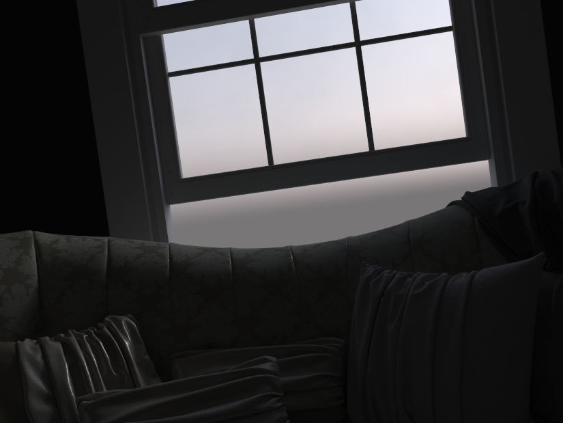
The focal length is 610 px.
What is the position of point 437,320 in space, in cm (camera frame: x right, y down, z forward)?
(40, 28, 154)

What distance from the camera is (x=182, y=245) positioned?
2.14 m

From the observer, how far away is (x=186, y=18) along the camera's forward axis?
2.53 metres

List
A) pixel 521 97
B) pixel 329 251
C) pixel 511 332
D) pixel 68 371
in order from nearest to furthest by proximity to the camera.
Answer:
pixel 511 332, pixel 68 371, pixel 329 251, pixel 521 97

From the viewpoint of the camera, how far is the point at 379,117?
2540 mm

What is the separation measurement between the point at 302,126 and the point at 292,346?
110 centimetres

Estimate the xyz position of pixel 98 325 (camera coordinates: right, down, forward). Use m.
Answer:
(-0.55, 0.34, 1.81)

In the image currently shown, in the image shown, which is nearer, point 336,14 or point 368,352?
point 368,352

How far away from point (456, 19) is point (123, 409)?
1956 mm

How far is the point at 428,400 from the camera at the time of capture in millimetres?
1477

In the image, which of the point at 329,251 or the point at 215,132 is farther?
the point at 215,132

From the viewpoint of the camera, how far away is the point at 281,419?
5.02 ft

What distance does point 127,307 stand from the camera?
1.93 meters

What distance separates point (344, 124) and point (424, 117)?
1.07 feet

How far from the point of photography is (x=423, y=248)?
6.27ft

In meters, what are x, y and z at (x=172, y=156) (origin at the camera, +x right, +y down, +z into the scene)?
(-0.47, -0.24, 2.60)

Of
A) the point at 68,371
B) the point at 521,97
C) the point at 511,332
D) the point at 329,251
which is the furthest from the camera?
the point at 521,97

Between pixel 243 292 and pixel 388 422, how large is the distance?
2.07 ft

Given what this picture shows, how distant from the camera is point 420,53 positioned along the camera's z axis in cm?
252

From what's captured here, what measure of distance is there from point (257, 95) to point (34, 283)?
121cm

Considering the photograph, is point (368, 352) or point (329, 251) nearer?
point (368, 352)

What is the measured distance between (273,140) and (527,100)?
3.36ft

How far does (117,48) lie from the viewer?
253 cm
